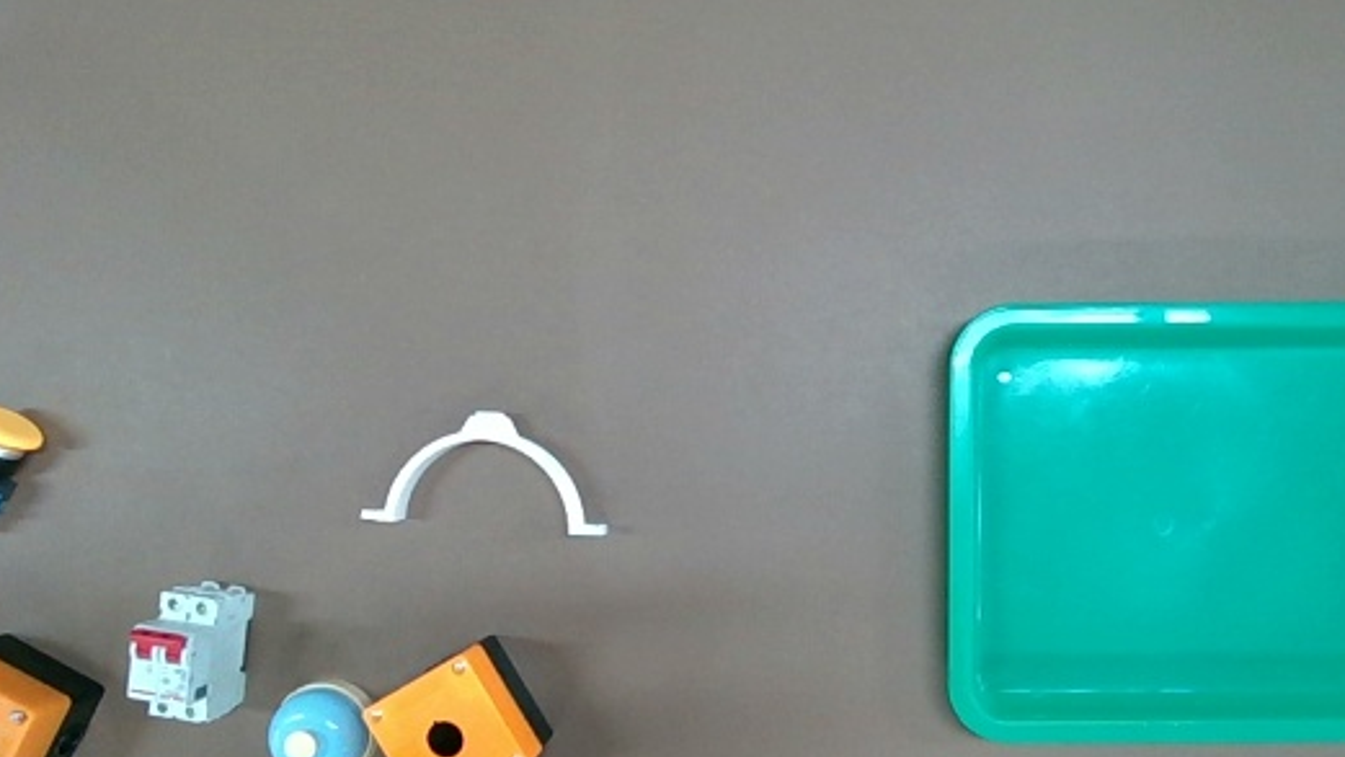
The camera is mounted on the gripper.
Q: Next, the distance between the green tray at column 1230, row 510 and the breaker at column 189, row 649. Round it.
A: 25 inches
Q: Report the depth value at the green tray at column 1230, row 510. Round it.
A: 24 inches
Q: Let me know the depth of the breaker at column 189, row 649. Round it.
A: 23 inches
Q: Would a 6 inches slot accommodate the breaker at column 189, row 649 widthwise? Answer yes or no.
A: yes
